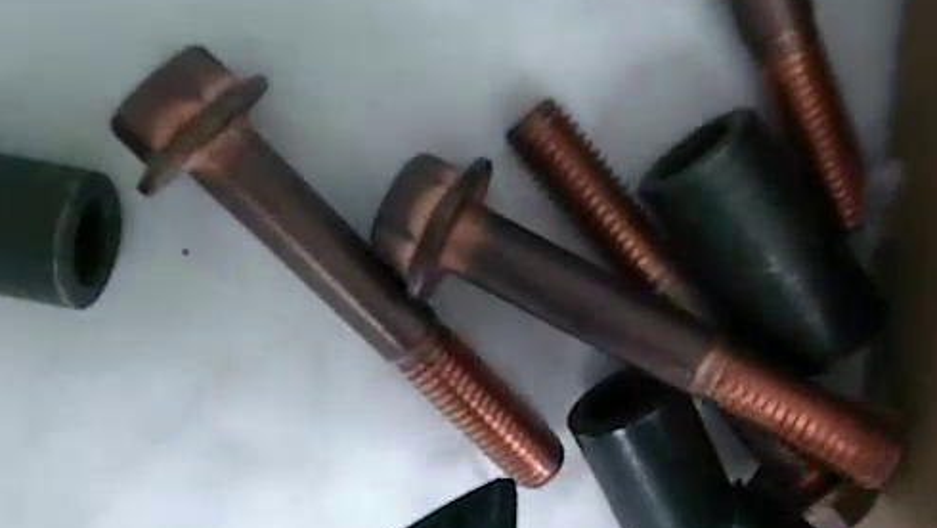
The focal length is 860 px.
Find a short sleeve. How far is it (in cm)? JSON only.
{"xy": [662, 475], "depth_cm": 14.0}
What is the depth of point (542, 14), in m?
0.13
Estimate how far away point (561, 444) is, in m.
0.15
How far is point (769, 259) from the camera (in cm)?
12.8
